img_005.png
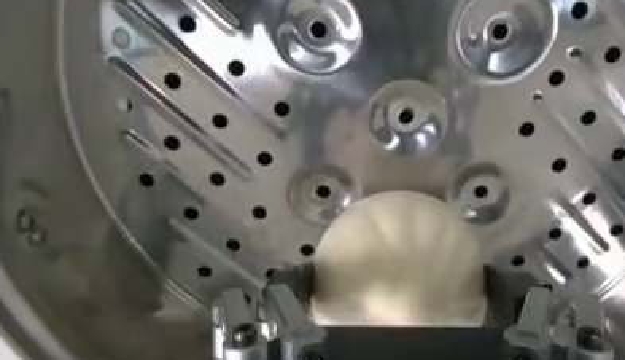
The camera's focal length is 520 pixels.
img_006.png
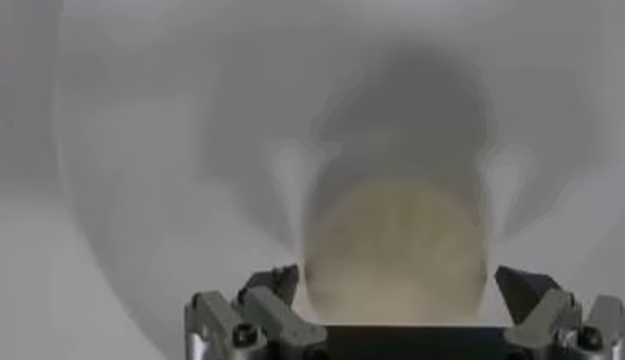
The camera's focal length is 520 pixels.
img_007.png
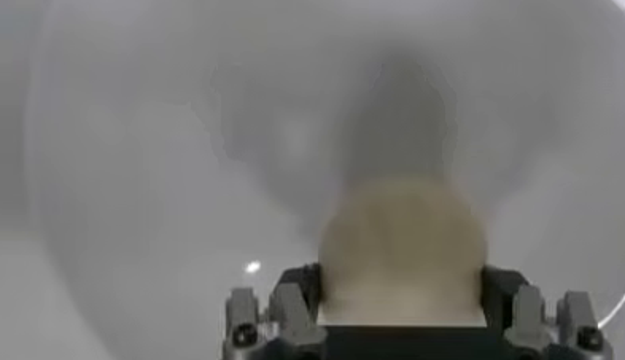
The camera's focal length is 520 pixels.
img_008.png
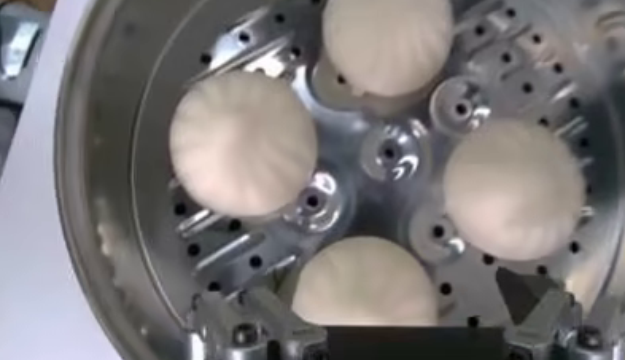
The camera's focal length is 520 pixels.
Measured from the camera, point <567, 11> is 11.2 in away.
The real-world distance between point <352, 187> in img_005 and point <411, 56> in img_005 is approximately 2.6 in.
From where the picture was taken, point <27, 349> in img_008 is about 16.8 in away.
